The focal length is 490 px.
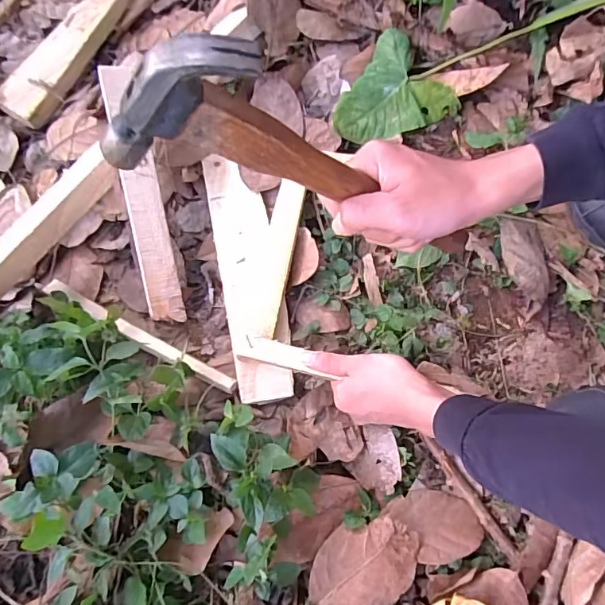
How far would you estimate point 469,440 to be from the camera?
1.157 feet

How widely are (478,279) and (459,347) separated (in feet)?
0.28

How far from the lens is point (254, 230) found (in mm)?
591

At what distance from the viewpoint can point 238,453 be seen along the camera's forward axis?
1.426ft

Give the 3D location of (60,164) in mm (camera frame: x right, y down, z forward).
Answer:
(-318, -181, 658)

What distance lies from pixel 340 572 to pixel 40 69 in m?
0.75

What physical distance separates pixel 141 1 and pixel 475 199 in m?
0.67

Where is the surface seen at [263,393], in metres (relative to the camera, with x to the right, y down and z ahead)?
(-0.042, 0.099, 0.527)

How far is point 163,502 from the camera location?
44.3cm

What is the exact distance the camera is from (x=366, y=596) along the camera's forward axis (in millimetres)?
423

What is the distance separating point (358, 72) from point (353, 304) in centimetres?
32.1

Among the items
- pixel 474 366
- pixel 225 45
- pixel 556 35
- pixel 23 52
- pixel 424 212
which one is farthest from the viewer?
pixel 23 52

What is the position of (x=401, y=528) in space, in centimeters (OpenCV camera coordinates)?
(9.2, 21.0, 44.3)

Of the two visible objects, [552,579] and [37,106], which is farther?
[37,106]

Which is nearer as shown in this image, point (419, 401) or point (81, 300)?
point (419, 401)

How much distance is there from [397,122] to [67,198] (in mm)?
406

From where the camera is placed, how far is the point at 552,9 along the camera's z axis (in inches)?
23.11

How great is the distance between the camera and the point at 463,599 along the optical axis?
41.2 centimetres

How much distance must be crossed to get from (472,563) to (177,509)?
0.922 ft

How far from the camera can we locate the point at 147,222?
0.56 m

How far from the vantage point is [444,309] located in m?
0.55

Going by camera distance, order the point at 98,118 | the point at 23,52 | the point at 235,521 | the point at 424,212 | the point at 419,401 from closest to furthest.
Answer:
the point at 424,212 → the point at 419,401 → the point at 235,521 → the point at 98,118 → the point at 23,52
